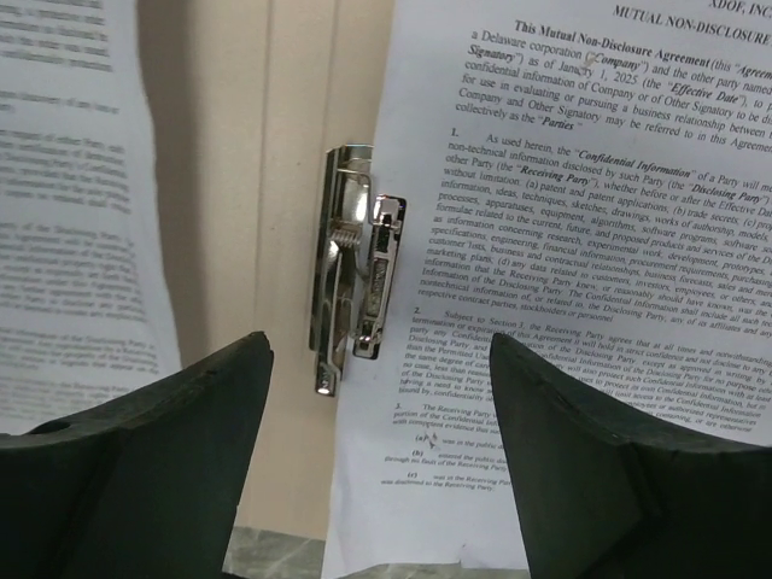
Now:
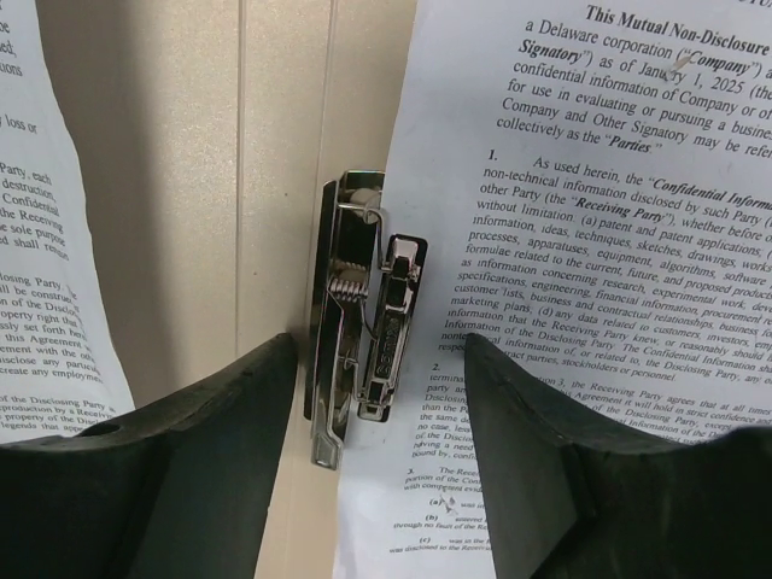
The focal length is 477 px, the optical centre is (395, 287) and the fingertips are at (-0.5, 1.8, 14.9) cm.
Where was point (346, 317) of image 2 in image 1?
[343, 262]
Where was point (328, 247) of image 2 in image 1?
[329, 204]
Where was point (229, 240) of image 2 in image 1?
[254, 198]
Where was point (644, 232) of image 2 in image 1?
[576, 193]
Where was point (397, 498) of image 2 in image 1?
[387, 432]
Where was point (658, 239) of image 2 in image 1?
[587, 199]
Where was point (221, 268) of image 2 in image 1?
[246, 221]
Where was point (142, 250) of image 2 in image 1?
[187, 207]
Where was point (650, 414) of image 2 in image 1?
[596, 352]
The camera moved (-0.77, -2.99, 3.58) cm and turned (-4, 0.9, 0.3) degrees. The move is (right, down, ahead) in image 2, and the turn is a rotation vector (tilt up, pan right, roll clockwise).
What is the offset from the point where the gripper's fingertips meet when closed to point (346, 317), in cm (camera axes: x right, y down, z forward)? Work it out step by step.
In image 1: (343, 262)
Lens distortion: small
With the camera's turn undone = (343, 262) rotated by (4, -0.9, -0.3) degrees = (335, 229)
Shift in y = 229 - 317 = -88 px
Pixels from centre = 229 - 287 = -58 px
Depth = (focal length × move down - pixels from centre × move ahead) / shift = (477 × (-2.99) - (-58) × 3.58) / (-88) = (-1426.23 - (-207.64)) / (-88) = -1218.59 / (-88) = 13.8 cm
Right of the camera = (x - centre x) × depth / focal length = (346 - 395) × 13.8 / 477 = -1.4 cm
Down from the camera = (y - centre y) × depth / focal length = (317 - 287) × 13.8 / 477 = 0.9 cm
Offset = (right, down, depth) - fingertips = (-1.4, 0.9, 13.8) - (-0.5, 1.8, 14.9) = (-0.9, -0.9, -1.1) cm
Would closing now pinch that exact spot? maybe
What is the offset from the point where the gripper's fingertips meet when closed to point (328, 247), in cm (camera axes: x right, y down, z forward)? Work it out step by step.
In image 1: (329, 204)
Lens distortion: small
With the camera's turn undone = (329, 204) rotated by (4, -0.9, -0.3) degrees = (320, 169)
Shift in y = 169 - 247 = -78 px
Pixels from centre = 169 - 287 = -118 px
Depth = (focal length × move down - pixels from centre × move ahead) / shift = (477 × (-2.99) - (-118) × 3.58) / (-78) = (-1426.23 - (-422.44)) / (-78) = -1003.79 / (-78) = 12.9 cm
Right of the camera = (x - centre x) × depth / focal length = (328 - 395) × 12.9 / 477 = -1.8 cm
Down from the camera = (y - centre y) × depth / focal length = (247 - 287) × 12.9 / 477 = -1.1 cm
Offset = (right, down, depth) - fingertips = (-1.8, -1.1, 12.9) - (-0.5, 1.8, 14.9) = (-1.3, -2.9, -2.0) cm
Would closing now pinch that exact spot? no
